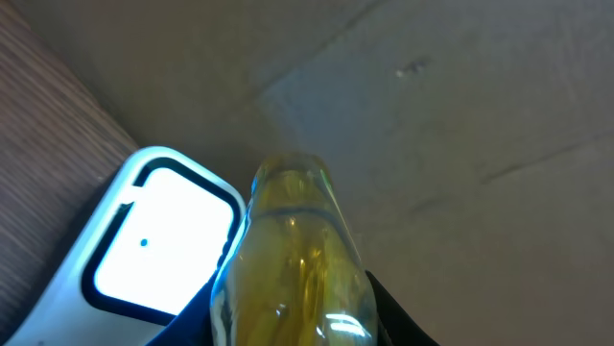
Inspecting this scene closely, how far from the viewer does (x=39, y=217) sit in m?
0.199

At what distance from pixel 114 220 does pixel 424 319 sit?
28.8cm

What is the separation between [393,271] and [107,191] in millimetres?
240

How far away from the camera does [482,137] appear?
0.698 feet

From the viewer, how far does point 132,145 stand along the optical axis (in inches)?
10.98

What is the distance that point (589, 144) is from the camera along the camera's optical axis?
0.196 meters

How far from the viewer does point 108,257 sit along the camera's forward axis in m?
0.157

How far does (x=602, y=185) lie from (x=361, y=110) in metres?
0.167

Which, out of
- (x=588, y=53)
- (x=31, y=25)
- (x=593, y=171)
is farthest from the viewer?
(x=31, y=25)

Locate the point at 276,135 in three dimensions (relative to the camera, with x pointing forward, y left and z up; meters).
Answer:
(0.260, 0.023, 0.030)

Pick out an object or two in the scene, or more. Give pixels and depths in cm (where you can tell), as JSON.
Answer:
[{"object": "white scanner", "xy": [157, 244], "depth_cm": 17.6}, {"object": "packet", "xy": [292, 259]}]

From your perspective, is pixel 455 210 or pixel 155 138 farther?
pixel 155 138

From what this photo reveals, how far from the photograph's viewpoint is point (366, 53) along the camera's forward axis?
0.693 ft

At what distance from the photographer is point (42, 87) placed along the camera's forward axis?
9.36 inches

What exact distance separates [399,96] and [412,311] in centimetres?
21.4

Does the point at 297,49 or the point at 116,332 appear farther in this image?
the point at 297,49

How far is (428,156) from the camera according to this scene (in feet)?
0.756

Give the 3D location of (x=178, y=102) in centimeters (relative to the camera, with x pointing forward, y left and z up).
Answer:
(27.0, 10.9, 6.0)
